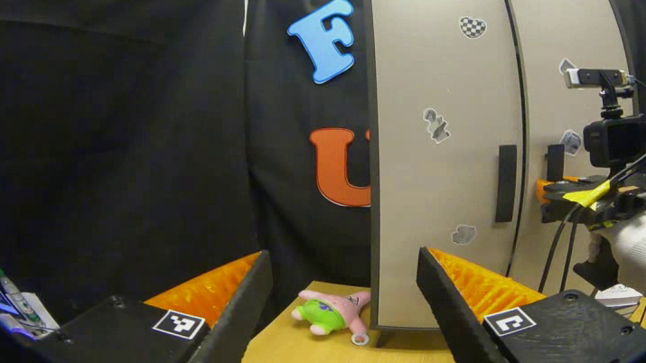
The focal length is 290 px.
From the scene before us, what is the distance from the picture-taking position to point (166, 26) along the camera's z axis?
26.45 inches

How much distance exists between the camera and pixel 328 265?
3.723 ft

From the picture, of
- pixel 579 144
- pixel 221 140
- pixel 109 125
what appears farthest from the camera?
pixel 221 140

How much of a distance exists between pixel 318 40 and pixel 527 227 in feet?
3.123

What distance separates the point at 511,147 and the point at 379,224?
26.9 centimetres

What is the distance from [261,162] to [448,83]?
2.615 feet

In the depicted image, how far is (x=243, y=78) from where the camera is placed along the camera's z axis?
101.3cm

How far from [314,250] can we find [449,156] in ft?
2.669

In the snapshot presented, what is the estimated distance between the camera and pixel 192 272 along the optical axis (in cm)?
83.5

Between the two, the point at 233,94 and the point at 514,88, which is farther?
the point at 233,94

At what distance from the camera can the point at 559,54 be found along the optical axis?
12.61 inches

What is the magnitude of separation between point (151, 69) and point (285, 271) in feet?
3.229

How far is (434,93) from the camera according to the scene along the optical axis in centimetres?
41.8

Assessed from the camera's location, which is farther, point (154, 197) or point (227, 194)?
point (227, 194)

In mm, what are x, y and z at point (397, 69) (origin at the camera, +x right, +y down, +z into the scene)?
(121, -206, 429)

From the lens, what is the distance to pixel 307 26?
3.085 feet

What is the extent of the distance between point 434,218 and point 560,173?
9.26 inches

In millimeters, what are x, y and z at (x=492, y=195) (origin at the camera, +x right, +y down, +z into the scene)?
(277, 38, 421)

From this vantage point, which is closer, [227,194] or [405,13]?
[405,13]

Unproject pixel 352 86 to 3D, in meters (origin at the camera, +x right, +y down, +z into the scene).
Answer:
(0.102, -0.377, 0.957)

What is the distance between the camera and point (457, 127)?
0.418m

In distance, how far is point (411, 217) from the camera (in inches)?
18.96

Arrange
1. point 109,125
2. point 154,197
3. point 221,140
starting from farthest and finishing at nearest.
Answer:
point 221,140
point 154,197
point 109,125
